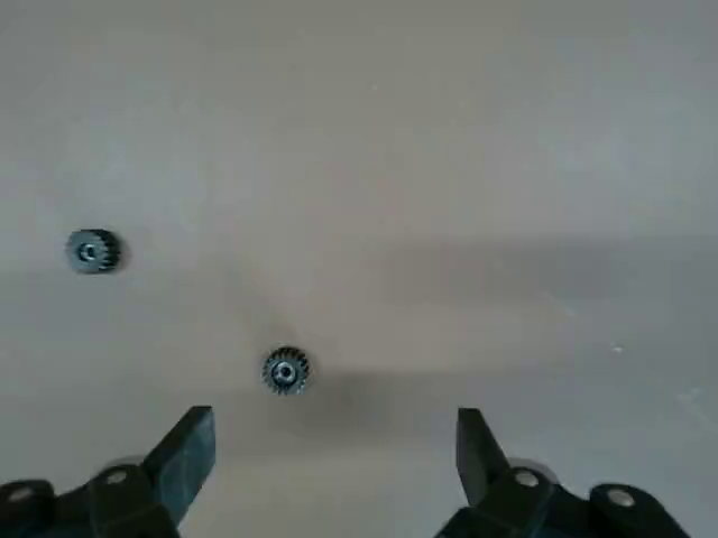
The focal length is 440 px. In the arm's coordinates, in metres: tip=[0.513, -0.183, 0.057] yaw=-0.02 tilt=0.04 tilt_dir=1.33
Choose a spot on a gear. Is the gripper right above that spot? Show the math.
Gear: pixel (285, 372)
Spot straight below the gripper: (345, 366)
Error right in the image ≈ -0.029 m
Error up in the image ≈ -0.002 m
Image right, in the arm's axes = (cos(yaw), sin(yaw)) = (cos(-0.02), sin(-0.02)) = (1.000, -0.020)
Image up, in the arm's axes = (-sin(yaw), cos(yaw)) = (0.020, 1.000)
Move = error right × image right + error up × image up = -0.029 × (1.000, -0.020) + (-0.002) × (0.020, 1.000) = (-0.029, -0.001) m
Target = tip + move = (0.513, -0.183) + (-0.029, -0.001) = (0.484, -0.184) m
Length of the move = √((-0.029)² + (-0.001)²) = 0.029 m
Lined up (within 0.02 m)? 0.029 ≥ 0.02, so no
